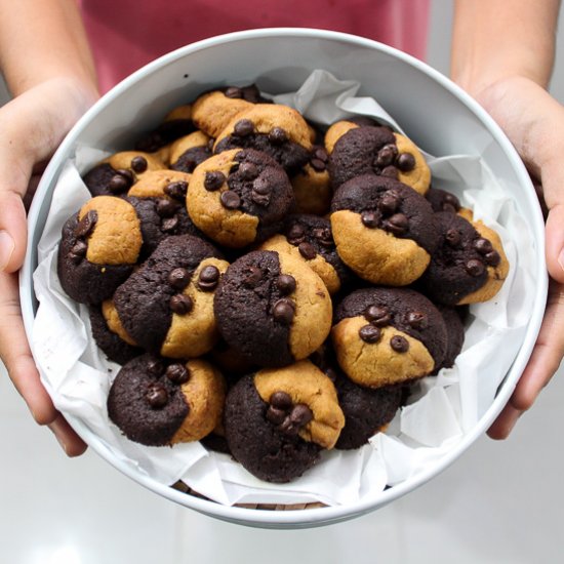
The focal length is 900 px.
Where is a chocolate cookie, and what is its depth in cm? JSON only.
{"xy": [173, 298], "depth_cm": 35.1}
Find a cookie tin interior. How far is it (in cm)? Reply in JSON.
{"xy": [282, 74], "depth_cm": 42.5}
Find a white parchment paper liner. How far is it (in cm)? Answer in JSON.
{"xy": [335, 469], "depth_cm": 36.1}
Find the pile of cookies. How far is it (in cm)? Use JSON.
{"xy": [270, 279], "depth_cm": 35.0}
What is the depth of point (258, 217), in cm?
36.5
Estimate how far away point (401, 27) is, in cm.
51.3
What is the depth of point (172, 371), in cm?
35.6
